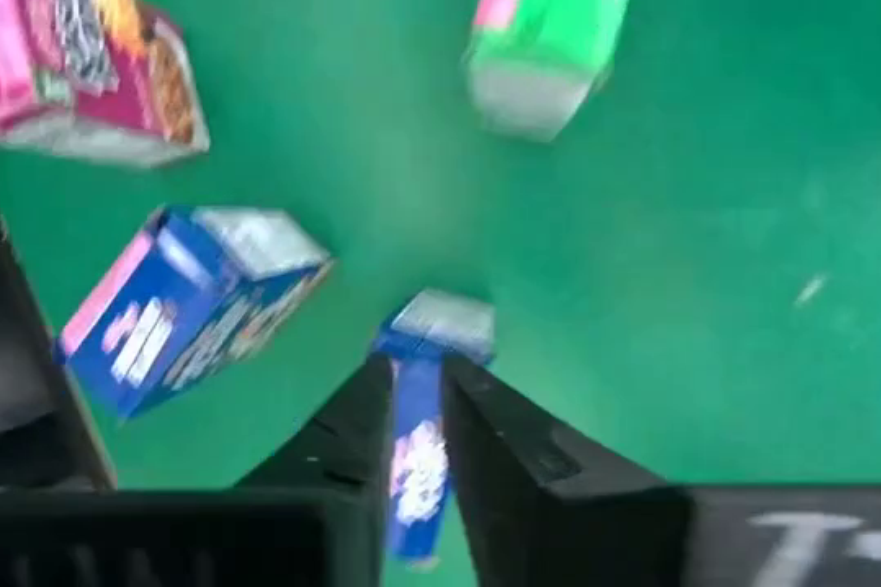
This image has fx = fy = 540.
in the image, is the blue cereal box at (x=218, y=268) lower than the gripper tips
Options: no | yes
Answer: no
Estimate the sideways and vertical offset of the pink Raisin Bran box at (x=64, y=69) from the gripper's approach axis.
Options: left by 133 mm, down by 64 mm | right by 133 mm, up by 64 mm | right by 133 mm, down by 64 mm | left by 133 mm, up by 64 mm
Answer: left by 133 mm, up by 64 mm
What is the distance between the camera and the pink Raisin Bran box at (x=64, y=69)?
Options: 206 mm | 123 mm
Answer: 206 mm
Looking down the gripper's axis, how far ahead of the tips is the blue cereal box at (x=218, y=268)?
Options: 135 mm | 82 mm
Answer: 82 mm
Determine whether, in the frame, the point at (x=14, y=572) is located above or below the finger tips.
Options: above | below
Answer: below
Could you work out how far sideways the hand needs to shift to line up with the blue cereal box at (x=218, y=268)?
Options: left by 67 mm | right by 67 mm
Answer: left by 67 mm
